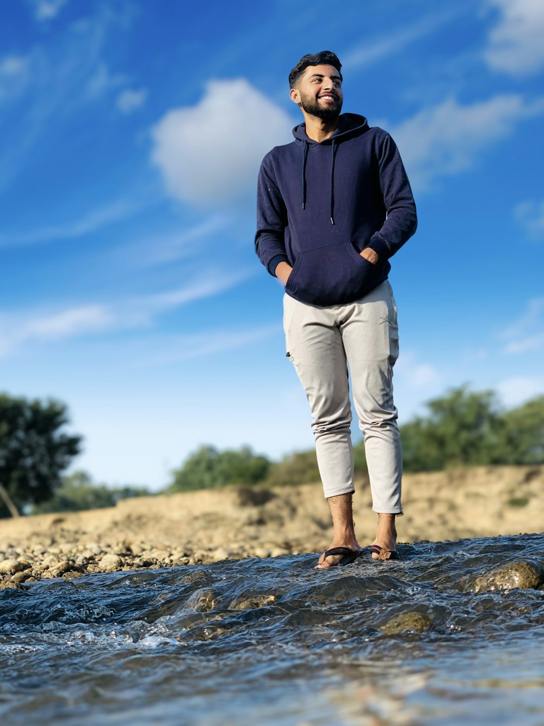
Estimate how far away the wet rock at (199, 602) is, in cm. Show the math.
Edges: (185, 605), (217, 605)
Physical size ≈ 14.1 cm
Apparent size = 217 - 185 = 32 px
Focal length ≈ 670 px
Depth = focal length * physical size / apparent size = 670 * 14.1 / 32 = 295.2 cm
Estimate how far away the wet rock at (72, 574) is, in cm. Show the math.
Edges: (61, 576), (83, 574)
Physical size ≈ 16.0 cm
Apparent size = sqrt((83 - 61)^2 + (576 - 574)^2) = 22 px
Depth = focal length * physical size / apparent size = 670 * 16.0 / 22 = 487.3 cm
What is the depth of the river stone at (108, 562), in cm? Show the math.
Edges: (98, 562), (122, 562)
Physical size ≈ 18.5 cm
Apparent size = 122 - 98 = 24 px
Depth = focal length * physical size / apparent size = 670 * 18.5 / 24 = 516.5 cm
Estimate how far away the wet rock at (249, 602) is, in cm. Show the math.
Edges: (228, 607), (276, 598)
Physical size ≈ 21.2 cm
Apparent size = sqrt((276 - 228)^2 + (607 - 598)^2) = 49 px
Depth = focal length * physical size / apparent size = 670 * 21.2 / 49 = 289.9 cm
